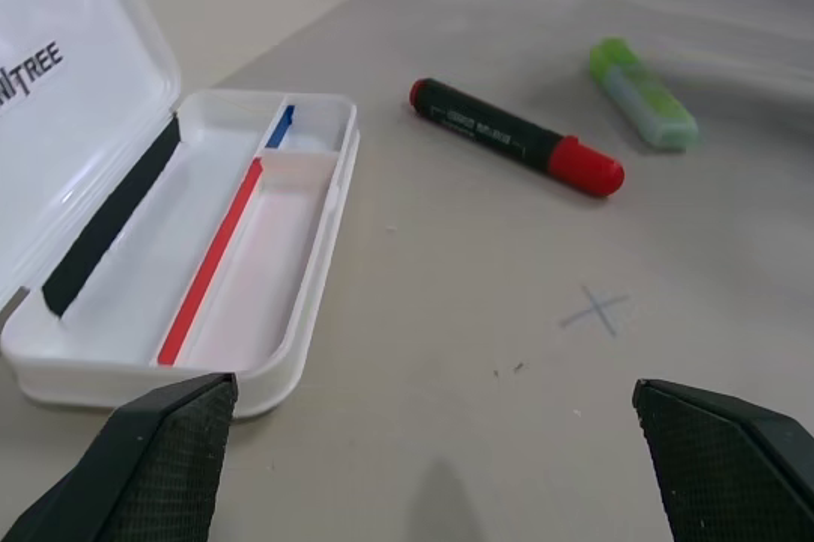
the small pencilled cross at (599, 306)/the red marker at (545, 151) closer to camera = The small pencilled cross.
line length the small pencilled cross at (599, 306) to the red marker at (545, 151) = 10.2 cm.
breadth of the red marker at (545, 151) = 1.8 cm.
